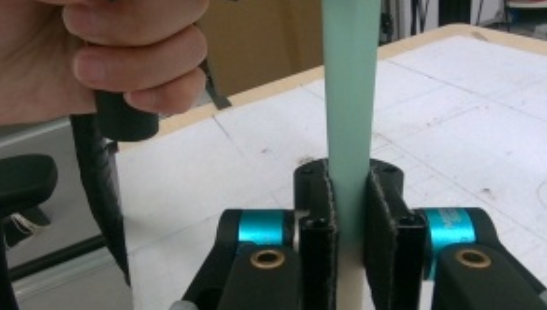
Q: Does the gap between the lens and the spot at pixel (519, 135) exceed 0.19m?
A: yes
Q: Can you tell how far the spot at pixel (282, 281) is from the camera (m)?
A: 0.063
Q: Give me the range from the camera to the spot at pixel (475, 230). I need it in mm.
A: 79
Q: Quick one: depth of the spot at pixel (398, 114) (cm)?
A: 42.2
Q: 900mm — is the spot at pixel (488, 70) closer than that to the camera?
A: yes
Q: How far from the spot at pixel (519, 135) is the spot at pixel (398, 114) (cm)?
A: 11.9
